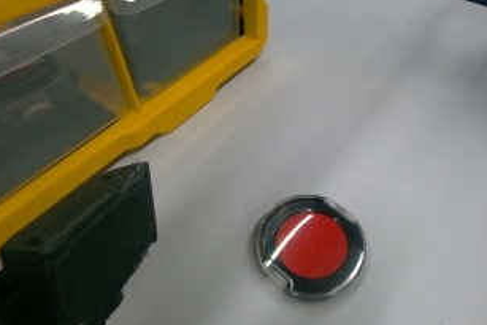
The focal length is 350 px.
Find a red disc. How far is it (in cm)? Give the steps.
Location: (311, 241)
Endpoints: (276, 244), (346, 244)
Span in pixels = 346 - 276 = 70 px
True span ≈ 4.0 cm
Distance = focal length * true span / span in pixels = 350 * 4.0 / 70 = 20.0 cm
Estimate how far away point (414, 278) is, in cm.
19.6
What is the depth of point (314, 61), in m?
0.327
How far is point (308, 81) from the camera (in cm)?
30.6
